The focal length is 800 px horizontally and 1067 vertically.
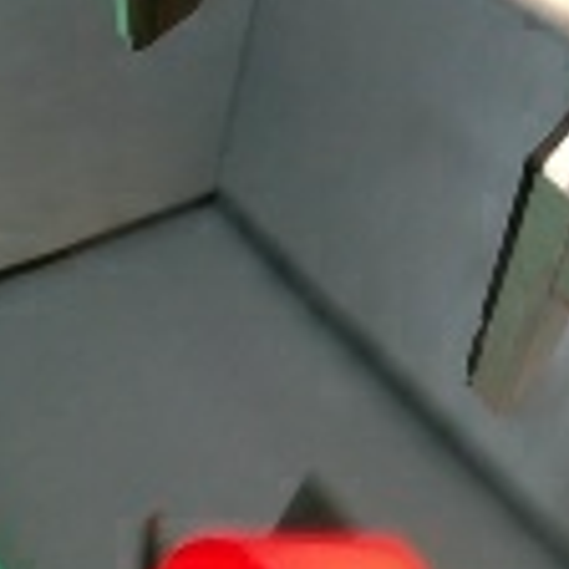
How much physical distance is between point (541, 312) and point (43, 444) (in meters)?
0.33

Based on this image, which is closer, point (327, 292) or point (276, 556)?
point (276, 556)

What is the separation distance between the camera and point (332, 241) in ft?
1.73

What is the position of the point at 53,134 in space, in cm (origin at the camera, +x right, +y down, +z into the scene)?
(-14.3, -7.0, 49.2)

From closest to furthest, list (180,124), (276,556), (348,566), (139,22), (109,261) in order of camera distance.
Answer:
1. (139,22)
2. (276,556)
3. (348,566)
4. (109,261)
5. (180,124)

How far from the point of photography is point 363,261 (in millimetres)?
517

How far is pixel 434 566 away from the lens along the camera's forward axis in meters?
0.41

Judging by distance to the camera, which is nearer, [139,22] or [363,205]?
[139,22]

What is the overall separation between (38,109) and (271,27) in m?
0.19

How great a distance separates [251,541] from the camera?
0.22 metres

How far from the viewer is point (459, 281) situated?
0.49 meters

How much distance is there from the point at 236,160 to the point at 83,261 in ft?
0.43

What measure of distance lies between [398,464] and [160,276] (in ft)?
0.57

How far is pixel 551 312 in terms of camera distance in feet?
0.39

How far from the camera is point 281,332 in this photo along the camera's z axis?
1.652 ft

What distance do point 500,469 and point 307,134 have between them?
0.22 m

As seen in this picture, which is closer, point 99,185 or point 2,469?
point 2,469

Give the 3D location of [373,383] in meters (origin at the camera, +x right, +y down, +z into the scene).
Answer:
(0.055, 0.046, 0.493)

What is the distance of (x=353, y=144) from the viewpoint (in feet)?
1.79

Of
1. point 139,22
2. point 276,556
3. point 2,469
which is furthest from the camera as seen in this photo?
point 2,469

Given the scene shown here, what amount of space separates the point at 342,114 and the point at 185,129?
0.361 feet

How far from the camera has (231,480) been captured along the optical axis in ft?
1.36

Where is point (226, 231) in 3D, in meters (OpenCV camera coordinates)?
(-0.041, -0.028, 0.560)
